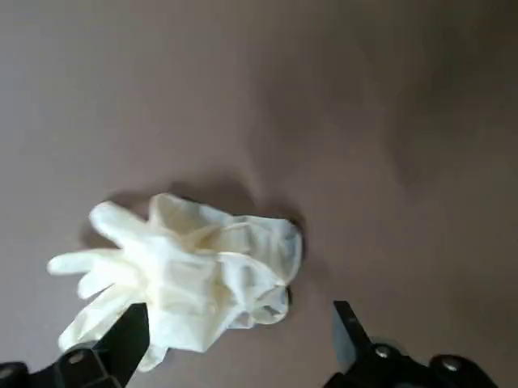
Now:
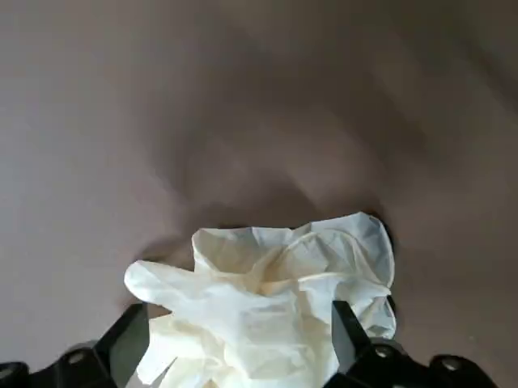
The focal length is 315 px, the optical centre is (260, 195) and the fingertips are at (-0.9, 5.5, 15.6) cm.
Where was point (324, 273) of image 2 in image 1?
[242, 254]
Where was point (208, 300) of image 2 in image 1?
[148, 245]
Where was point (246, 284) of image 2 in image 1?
[182, 243]
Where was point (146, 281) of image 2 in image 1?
[111, 218]
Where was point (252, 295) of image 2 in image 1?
[182, 251]
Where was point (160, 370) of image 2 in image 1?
[97, 290]
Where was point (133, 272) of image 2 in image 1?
[101, 209]
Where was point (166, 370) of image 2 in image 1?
[102, 291]
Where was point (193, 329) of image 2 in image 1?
[133, 264]
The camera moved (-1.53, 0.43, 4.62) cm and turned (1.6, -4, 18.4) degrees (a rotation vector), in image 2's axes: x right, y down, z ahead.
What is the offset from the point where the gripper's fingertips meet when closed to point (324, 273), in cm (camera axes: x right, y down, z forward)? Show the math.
In image 1: (242, 254)
Lens distortion: small
With the camera's turn undone = (242, 254) rotated by (-1.6, 4, -18.4) degrees = (285, 262)
Parallax in x = 285 - 324 = -39 px
Pixels from centre = 285 - 260 = 25 px
Depth = (focal length * move right - pixels from centre * move ahead) / parallax = (315 * (-1.53) - 25 * 4.62) / (-39) = (-481.95 - 115.5) / (-39) = -597.45 / (-39) = 15.3 cm
Right of the camera = (x - centre x) * depth / focal length = (324 - 260) * 15.3 / 315 = 3.1 cm
Down from the camera = (y - centre y) * depth / focal length = (273 - 195) * 15.3 / 315 = 3.8 cm
From the fingertips = (right, down, depth) - fingertips = (3.1, 3.8, 15.3) - (-0.9, 5.5, 15.6) = (4.0, -1.7, -0.3) cm
Is that point where the fingertips would close? maybe
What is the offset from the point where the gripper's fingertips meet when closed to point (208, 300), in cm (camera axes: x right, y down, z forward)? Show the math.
In image 1: (148, 245)
Lens distortion: small
With the camera's turn undone = (148, 245) rotated by (-1.6, 4, -18.4) degrees = (194, 282)
Parallax in y = 282 - 300 = -18 px
Pixels from centre = 282 - 195 = 87 px
Depth = (focal length * move down - pixels from centre * move ahead) / parallax = (315 * 0.43 - 87 * 4.62) / (-18) = (135.45 - 401.94) / (-18) = -266.49 / (-18) = 14.8 cm
Right of the camera = (x - centre x) * depth / focal length = (208 - 260) * 14.8 / 315 = -2.4 cm
Down from the camera = (y - centre y) * depth / focal length = (300 - 195) * 14.8 / 315 = 4.9 cm
From the fingertips = (right, down, depth) - fingertips = (-2.4, 4.9, 14.8) - (-0.9, 5.5, 15.6) = (-1.5, -0.6, -0.8) cm
Is that point where the fingertips would close? yes
